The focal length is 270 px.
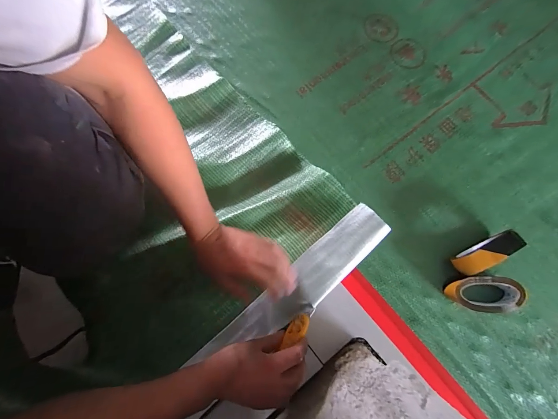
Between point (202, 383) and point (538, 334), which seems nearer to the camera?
point (202, 383)

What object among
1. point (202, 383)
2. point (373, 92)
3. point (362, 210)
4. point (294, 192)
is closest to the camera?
point (202, 383)

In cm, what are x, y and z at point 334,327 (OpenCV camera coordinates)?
(11.4, 24.1, 54.6)

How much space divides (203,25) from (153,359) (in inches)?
32.61

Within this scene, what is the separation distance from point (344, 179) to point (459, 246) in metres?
0.283

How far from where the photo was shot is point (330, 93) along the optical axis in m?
0.662

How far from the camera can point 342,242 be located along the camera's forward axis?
0.506m

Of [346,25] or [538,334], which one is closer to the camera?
[538,334]

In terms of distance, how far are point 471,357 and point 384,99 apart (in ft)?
1.964

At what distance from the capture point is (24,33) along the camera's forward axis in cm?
19.4

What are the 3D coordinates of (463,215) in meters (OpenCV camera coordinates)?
(0.409, 0.013, 0.588)

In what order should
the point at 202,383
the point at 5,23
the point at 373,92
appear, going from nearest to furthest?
the point at 5,23
the point at 202,383
the point at 373,92

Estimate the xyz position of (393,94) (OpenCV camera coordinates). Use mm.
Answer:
(285, -287, 662)

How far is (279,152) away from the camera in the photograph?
608 millimetres

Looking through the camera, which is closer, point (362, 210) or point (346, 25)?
point (362, 210)

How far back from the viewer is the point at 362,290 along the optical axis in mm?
556

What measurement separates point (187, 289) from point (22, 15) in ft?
1.584

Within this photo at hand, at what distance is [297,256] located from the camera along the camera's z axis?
539mm

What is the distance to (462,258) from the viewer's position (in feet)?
1.750

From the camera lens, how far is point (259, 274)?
0.451 metres

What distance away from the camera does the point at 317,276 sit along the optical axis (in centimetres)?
50.0

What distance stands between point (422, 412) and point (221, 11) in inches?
36.98

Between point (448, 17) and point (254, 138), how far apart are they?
0.641m
